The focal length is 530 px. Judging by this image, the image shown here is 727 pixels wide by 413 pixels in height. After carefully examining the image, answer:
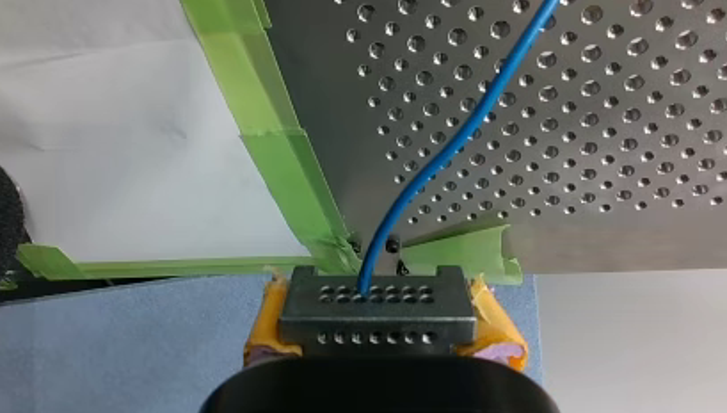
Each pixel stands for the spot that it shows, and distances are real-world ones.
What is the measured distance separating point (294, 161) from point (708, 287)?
0.60 m

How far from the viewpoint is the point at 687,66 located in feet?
0.84

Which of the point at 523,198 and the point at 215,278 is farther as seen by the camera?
the point at 215,278

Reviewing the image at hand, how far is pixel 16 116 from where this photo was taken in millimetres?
371

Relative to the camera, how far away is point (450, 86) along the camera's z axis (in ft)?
0.94

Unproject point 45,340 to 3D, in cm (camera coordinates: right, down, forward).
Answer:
(-31.5, 13.3, 52.9)

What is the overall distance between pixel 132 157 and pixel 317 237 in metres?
0.14

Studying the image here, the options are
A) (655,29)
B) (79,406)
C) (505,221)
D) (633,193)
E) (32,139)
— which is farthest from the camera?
(79,406)

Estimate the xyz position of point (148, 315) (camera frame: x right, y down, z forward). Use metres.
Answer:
(-0.205, 0.104, 0.509)

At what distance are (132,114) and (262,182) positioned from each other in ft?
0.30

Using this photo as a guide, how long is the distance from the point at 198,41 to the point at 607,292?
2.042 feet

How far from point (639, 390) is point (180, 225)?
0.65 m

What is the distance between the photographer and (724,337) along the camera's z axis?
0.69 meters

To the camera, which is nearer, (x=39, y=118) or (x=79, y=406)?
(x=39, y=118)

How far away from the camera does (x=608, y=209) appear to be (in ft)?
1.10

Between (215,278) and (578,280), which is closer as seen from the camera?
(215,278)

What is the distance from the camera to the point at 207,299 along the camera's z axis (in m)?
0.50

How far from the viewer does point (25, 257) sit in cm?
51.2

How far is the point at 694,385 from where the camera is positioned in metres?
0.71

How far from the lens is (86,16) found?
296mm

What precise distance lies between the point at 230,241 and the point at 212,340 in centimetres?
13.3

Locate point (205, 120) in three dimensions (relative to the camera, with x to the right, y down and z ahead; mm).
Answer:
(-98, -53, 335)

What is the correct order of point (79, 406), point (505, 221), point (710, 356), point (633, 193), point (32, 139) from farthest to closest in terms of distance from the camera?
1. point (710, 356)
2. point (79, 406)
3. point (32, 139)
4. point (505, 221)
5. point (633, 193)
